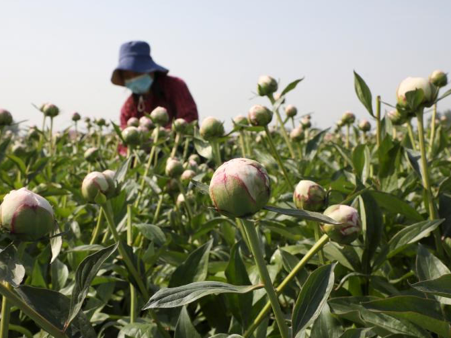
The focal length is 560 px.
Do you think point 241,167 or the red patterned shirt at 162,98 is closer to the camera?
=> Point 241,167 is closer to the camera.
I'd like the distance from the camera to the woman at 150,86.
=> That's 347.8 cm.
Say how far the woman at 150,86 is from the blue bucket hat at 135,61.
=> Roughly 18.8 cm.
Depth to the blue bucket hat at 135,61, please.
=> It's about 337.0 cm away.
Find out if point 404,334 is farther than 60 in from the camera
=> no
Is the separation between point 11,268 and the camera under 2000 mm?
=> yes
